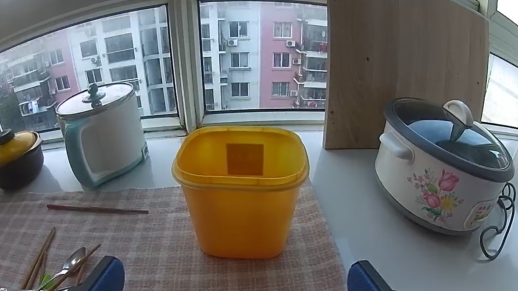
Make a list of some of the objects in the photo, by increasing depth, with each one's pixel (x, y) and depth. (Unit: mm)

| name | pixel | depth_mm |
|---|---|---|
| yellow plastic bin | [240, 185] | 254 |
| white slow cooker | [445, 171] | 287 |
| wooden chopstick | [28, 282] | 299 |
| white slow cooker | [101, 126] | 428 |

